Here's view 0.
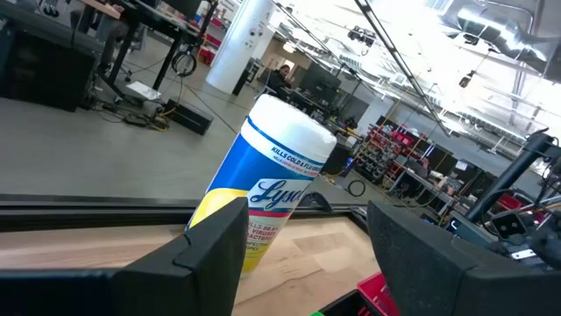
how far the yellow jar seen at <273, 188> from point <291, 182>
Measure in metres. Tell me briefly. Close to 0.021 metres.
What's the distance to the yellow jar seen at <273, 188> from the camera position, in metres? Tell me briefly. 0.295 metres or so.
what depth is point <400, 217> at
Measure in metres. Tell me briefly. Close to 0.088 metres.
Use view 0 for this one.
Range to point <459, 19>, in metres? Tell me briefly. The camera is 3.184 metres from point <459, 19>.
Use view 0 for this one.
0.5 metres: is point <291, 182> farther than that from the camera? No
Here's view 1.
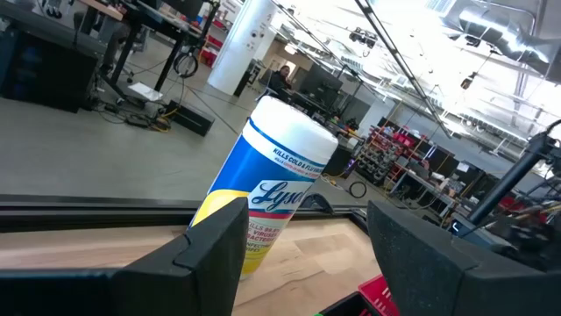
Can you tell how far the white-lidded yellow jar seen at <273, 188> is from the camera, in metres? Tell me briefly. 0.295 metres, roughly.
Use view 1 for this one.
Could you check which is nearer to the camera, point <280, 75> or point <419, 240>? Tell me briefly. Point <419, 240> sits closer.
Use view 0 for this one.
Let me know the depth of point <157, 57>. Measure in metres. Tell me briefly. Estimated at 3.644 metres.
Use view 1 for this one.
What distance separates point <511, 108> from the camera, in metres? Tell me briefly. Close to 4.254 metres.
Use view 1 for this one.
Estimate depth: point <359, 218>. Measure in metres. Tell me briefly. About 0.657 metres.
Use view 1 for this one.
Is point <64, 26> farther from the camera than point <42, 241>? Yes
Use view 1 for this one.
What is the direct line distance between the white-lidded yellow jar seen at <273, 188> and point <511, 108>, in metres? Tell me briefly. They're about 5.332 metres apart.
